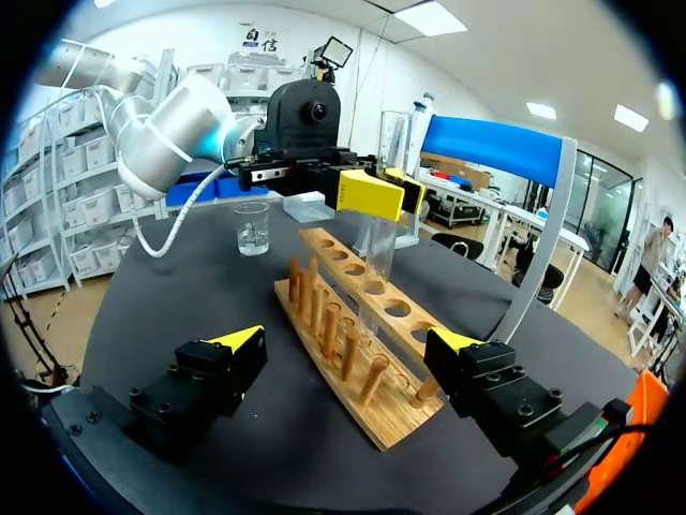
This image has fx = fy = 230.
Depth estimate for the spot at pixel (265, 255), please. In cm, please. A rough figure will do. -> 39 centimetres
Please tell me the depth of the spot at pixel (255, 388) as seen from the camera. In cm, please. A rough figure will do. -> 17 centimetres
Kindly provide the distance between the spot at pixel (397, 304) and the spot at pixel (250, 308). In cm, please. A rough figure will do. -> 19 centimetres
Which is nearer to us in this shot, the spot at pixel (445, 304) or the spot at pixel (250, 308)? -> the spot at pixel (250, 308)
